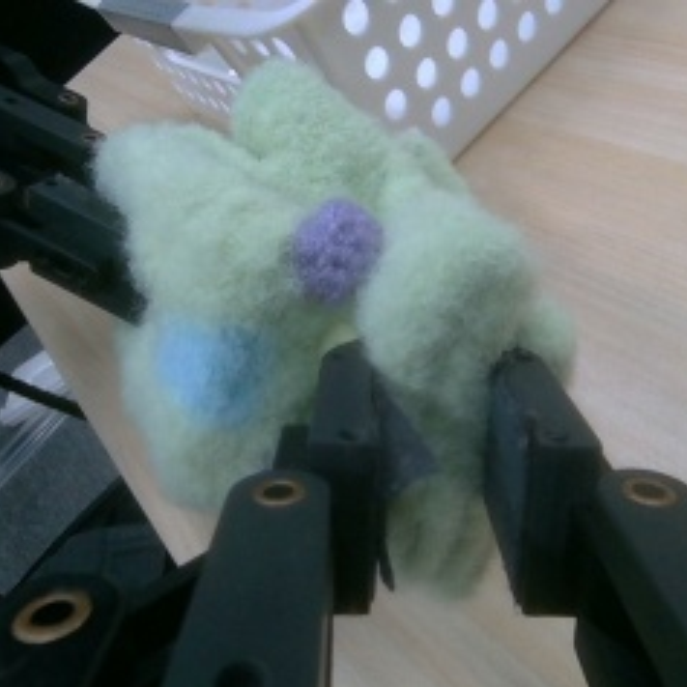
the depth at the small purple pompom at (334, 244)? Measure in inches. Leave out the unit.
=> 3.6
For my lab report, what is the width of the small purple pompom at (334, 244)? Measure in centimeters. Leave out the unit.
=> 1.2
